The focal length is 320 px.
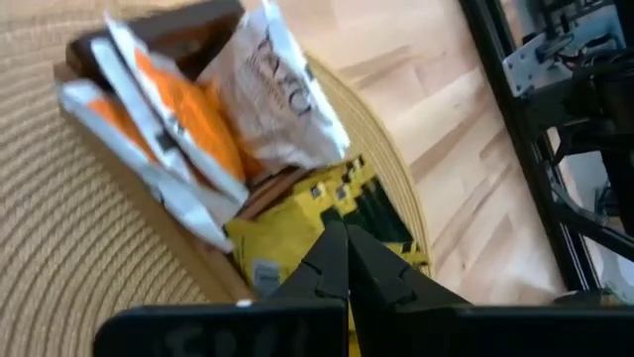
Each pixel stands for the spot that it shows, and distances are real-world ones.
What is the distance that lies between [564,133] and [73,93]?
0.49 meters

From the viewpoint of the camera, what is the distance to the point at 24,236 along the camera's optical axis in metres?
0.13

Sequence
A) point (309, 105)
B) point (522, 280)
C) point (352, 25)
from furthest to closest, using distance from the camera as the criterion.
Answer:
point (522, 280) > point (352, 25) > point (309, 105)

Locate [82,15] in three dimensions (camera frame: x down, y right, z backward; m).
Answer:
(-0.081, -0.116, -0.155)

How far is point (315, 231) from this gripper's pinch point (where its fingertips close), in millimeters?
25

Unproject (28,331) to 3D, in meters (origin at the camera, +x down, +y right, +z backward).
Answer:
(0.060, -0.117, -0.128)

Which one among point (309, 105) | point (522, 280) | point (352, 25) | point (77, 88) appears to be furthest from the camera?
point (522, 280)

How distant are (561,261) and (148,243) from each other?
53.9 cm

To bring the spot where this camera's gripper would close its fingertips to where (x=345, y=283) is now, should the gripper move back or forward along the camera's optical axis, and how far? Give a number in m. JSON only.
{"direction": "back", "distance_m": 0.043}

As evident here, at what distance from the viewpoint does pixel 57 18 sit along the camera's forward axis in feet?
0.49

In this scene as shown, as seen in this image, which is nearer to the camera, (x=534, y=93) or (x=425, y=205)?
(x=425, y=205)

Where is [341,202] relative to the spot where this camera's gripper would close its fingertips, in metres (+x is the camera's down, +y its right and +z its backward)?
(-0.010, -0.001, -0.026)

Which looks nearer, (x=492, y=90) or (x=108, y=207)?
(x=108, y=207)

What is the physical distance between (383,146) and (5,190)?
23.4 centimetres

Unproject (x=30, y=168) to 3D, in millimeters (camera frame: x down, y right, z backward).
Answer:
(-6, -123, -135)

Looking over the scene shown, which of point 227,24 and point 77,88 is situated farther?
point 227,24

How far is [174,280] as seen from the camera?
0.537 feet

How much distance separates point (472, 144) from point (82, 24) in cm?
36.0

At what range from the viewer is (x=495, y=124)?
40.9cm

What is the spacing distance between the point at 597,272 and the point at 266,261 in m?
0.60

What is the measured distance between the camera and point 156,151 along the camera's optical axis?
0.316 feet

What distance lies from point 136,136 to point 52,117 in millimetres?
81

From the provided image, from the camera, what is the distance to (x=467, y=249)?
13.01 inches

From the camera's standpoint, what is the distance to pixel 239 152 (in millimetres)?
167

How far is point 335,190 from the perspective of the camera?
0.14 meters

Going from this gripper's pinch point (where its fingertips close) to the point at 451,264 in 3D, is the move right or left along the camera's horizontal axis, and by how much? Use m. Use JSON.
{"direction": "right", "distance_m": 0.118}

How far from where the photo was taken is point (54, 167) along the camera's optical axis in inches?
5.52
